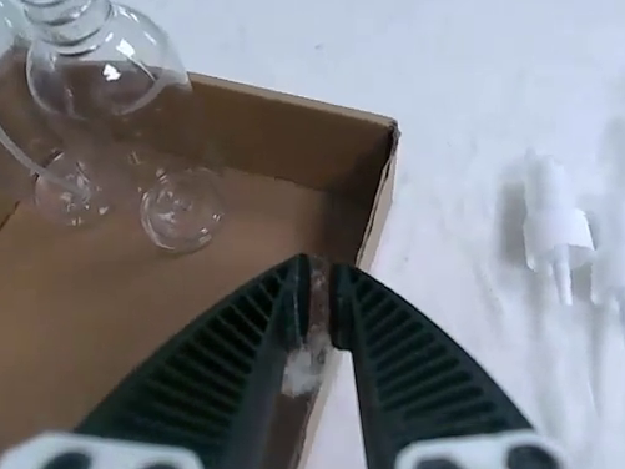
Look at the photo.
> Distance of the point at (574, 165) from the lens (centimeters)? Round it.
Around 23 cm.
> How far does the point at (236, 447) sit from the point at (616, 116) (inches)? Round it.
I'd say 9 in.
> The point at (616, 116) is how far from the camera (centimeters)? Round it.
I'd say 24 cm.
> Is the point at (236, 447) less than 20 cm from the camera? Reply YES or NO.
YES.
